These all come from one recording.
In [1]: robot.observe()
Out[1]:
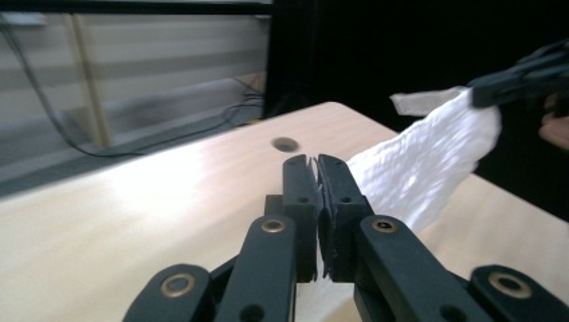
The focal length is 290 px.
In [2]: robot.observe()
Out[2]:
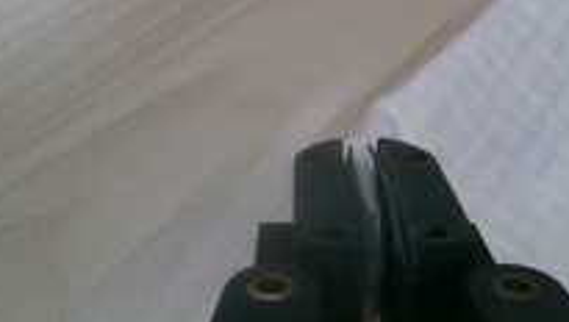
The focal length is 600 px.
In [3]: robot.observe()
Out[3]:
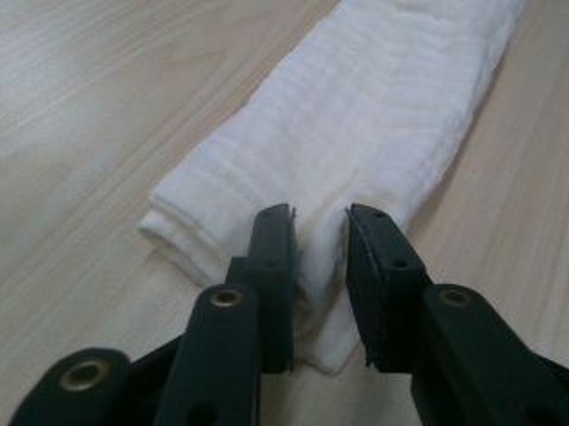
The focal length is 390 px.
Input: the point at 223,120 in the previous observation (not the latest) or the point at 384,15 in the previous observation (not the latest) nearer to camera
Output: The point at 223,120 in the previous observation (not the latest).
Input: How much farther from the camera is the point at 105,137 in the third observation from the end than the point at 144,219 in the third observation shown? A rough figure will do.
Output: 1.3 m.
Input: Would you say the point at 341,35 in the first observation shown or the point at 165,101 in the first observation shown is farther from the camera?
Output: The point at 165,101 in the first observation shown.
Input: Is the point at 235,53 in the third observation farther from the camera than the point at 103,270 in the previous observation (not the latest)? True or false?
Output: True.
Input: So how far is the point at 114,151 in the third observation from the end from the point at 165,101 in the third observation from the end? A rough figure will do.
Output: 0.6 m.
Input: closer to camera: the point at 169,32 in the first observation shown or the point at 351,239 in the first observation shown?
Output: The point at 351,239 in the first observation shown.
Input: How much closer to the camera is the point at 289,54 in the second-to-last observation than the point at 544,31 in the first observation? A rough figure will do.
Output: 0.7 m.
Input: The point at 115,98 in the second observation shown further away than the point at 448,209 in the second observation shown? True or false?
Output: True.
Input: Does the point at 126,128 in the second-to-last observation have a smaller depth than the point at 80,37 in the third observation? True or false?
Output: True.
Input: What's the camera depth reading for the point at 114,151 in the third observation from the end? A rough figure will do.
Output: 1.4 m.
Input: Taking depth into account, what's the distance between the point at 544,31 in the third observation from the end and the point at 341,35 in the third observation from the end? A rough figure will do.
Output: 0.7 m.
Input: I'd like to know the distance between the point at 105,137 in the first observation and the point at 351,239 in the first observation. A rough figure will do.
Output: 1.6 m.
